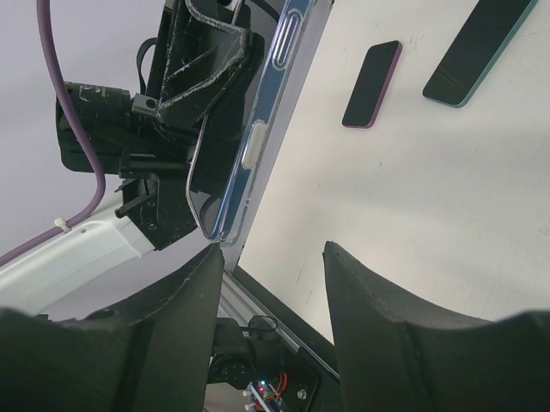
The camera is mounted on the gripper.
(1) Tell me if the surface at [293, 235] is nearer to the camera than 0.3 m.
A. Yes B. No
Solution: B
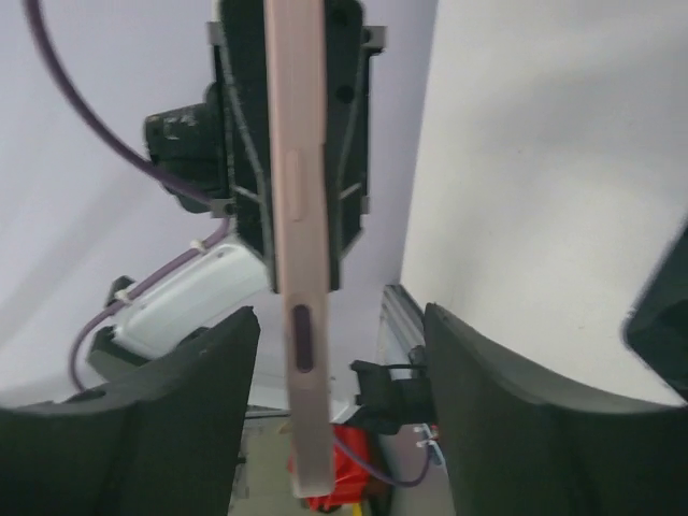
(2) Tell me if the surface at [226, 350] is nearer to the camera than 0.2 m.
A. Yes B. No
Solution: A
